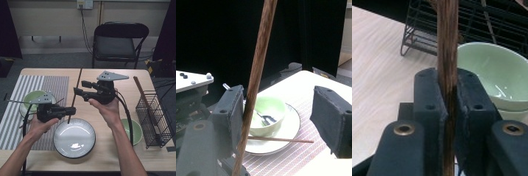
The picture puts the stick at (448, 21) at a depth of 9.1 cm.
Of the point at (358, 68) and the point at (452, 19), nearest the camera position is the point at (452, 19).
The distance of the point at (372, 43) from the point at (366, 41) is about 1.2 cm.
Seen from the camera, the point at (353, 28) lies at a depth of 48.9 cm.
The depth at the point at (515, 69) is 36.7 cm.
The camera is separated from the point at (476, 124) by 7.8 cm.
